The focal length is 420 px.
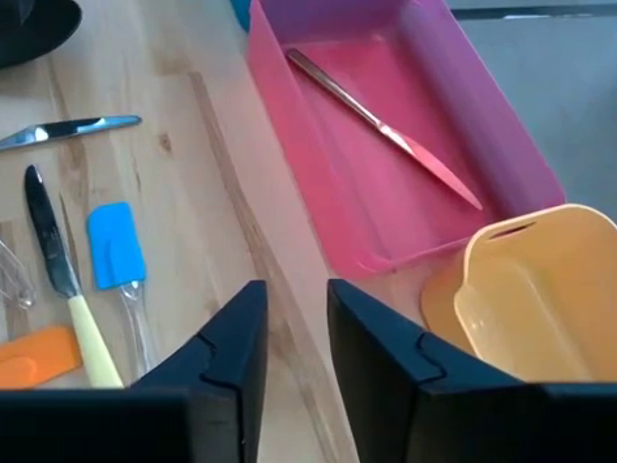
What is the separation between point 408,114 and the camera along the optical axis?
1.387 ft

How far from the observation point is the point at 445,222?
0.383m

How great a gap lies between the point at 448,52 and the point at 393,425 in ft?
1.357

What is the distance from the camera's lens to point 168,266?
290 millimetres

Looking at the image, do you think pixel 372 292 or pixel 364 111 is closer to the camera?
pixel 372 292

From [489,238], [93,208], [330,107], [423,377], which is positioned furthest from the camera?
[330,107]

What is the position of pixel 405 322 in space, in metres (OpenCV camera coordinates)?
(0.018, 0.017, 0.083)

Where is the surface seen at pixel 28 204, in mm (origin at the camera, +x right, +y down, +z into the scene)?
(-194, -19, 273)

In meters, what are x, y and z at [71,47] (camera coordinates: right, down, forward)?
(-0.199, -0.154, 0.334)

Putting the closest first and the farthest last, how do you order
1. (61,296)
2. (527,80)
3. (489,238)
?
(61,296), (489,238), (527,80)

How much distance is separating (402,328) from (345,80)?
0.374 meters

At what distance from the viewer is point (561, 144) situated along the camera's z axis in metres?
1.859

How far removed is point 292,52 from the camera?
0.398 metres

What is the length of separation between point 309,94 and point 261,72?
5.5 cm

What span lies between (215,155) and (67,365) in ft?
0.609

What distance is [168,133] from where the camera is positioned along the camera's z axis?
33.1 cm

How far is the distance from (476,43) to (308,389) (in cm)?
206.2

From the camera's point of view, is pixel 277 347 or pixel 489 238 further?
pixel 489 238

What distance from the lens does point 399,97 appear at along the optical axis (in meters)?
0.429

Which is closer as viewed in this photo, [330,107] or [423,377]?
[423,377]

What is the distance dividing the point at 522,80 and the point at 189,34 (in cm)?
194.4

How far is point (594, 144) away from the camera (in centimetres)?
192.5

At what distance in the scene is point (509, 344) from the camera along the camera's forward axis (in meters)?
0.349
